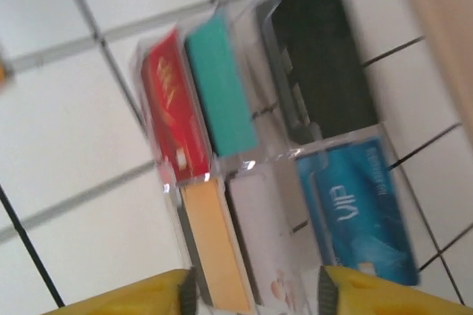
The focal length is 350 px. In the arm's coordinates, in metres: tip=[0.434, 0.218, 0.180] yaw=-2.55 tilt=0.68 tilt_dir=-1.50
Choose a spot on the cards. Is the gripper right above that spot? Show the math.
Cards: pixel (175, 114)
Where the gripper would land: (165, 233)
Error right in the image ≈ 0.000 m
Error up in the image ≈ 0.079 m
Image right, in the arm's axes = (cos(yaw), sin(yaw)) = (cos(-2.55), sin(-2.55)) = (-0.830, -0.558)
Image up, in the arm's axes = (-sin(yaw), cos(yaw)) = (0.558, -0.830)
Move = error right × image right + error up × image up = 0.000 × (-0.830, -0.558) + 0.079 × (0.558, -0.830) = (0.044, -0.066) m
New position = tip + move = (0.434, 0.218) + (0.044, -0.066) = (0.478, 0.152) m
Length of the move = √(0.044² + (-0.066)²) = 0.079 m
Lined up (within 0.02 m)? 0.079 ≥ 0.02, so no
